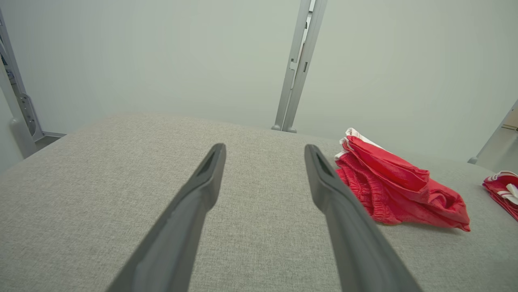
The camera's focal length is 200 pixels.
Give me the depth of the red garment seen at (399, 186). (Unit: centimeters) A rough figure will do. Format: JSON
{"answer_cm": 24}

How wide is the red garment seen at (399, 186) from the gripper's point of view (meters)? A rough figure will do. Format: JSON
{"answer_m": 0.08}

